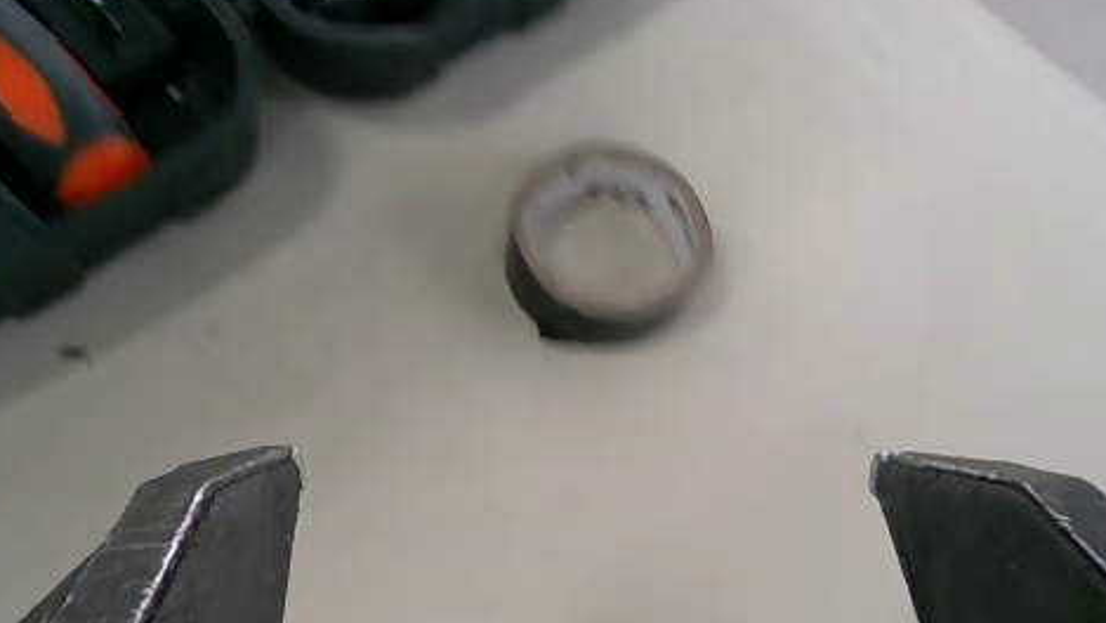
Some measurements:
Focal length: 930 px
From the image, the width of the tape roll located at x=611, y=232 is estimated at 0.045 m.
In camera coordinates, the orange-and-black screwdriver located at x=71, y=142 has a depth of 0.203 m.
